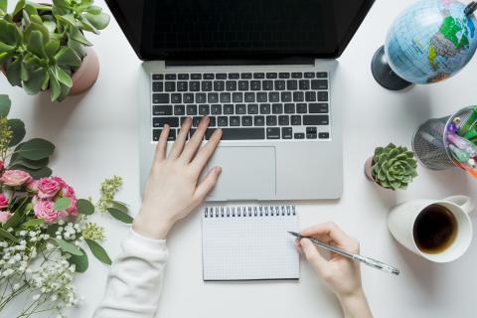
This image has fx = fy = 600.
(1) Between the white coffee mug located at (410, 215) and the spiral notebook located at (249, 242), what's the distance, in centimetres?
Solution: roughly 24.0 cm
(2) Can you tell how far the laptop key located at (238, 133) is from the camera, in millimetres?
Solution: 901 mm.
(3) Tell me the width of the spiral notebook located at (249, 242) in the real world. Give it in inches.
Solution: About 5.5 in.
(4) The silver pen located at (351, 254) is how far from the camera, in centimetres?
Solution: Roughly 86.6 cm.
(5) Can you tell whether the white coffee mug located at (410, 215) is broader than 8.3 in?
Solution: No
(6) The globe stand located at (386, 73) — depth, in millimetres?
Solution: It's 914 mm away.
